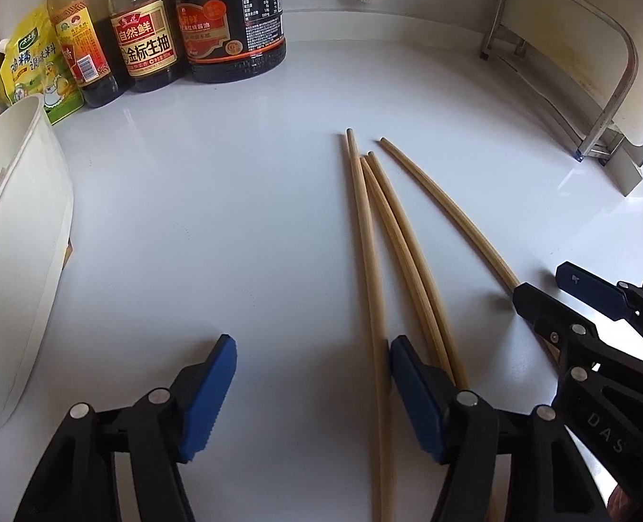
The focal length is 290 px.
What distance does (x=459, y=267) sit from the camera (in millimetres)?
144

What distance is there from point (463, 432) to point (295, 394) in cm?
7.3

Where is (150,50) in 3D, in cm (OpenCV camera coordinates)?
(-15.9, -20.0, 18.5)

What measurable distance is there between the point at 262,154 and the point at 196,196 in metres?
0.050

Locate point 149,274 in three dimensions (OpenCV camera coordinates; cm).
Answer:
(-9.2, 0.7, 13.6)

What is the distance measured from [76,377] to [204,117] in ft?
0.666

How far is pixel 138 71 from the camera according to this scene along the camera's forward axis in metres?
0.200

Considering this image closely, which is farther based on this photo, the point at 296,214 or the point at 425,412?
the point at 296,214

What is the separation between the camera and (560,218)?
16.6cm

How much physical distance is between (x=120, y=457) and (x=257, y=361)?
0.091 meters

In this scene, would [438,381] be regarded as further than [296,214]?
No

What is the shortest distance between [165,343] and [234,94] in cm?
20.3

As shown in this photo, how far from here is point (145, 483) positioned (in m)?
0.040

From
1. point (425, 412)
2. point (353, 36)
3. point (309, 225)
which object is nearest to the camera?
point (425, 412)

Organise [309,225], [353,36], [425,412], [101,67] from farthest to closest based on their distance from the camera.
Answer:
[353,36]
[101,67]
[309,225]
[425,412]

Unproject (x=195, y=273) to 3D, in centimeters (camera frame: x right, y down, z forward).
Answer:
(-6.3, 0.6, 13.7)

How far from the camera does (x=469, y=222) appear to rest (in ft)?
0.504

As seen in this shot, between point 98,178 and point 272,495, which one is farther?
point 98,178

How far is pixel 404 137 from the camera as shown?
0.189 meters

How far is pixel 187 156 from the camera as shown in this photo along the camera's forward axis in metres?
0.176

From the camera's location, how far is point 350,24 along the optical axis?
10.28 inches

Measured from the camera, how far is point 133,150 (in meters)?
0.182

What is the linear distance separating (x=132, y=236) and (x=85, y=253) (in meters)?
0.039
